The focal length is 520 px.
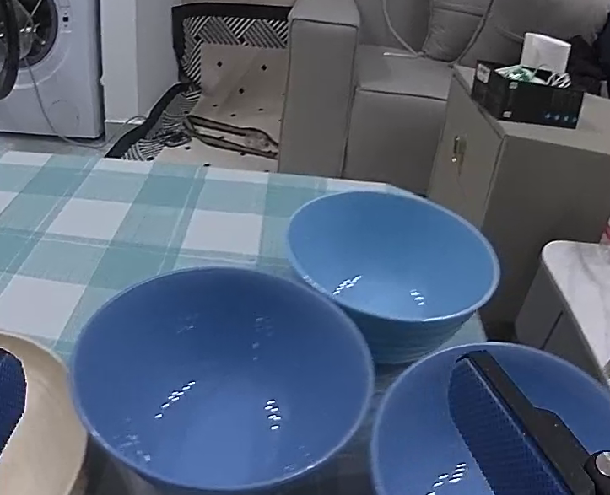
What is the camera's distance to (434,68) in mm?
1594

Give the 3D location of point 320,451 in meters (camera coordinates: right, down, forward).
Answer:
(0.010, 0.109, 0.262)

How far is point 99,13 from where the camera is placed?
1.50 meters

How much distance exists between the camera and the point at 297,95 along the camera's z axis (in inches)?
54.15

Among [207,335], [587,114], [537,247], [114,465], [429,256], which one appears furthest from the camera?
[587,114]

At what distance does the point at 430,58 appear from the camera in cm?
170.6

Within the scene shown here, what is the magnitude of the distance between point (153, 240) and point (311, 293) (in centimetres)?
24.0

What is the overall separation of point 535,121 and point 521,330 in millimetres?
352

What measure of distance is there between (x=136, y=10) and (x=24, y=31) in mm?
389

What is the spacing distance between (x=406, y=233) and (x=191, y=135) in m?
1.50

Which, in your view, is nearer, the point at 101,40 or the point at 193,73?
the point at 101,40

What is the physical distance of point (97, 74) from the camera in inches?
63.29

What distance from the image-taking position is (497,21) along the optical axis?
141.8 cm

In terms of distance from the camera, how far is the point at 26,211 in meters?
0.53

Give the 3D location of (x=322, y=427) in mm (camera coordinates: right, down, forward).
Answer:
(12, 105, 290)

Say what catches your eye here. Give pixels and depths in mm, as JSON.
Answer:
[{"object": "grey sofa", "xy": [400, 112], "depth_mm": 1357}, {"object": "washing machine", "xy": [32, 24], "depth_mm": 1415}, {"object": "big blue bowl", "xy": [222, 379], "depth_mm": 348}]

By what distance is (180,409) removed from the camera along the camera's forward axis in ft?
1.08

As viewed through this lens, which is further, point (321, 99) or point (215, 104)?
point (215, 104)
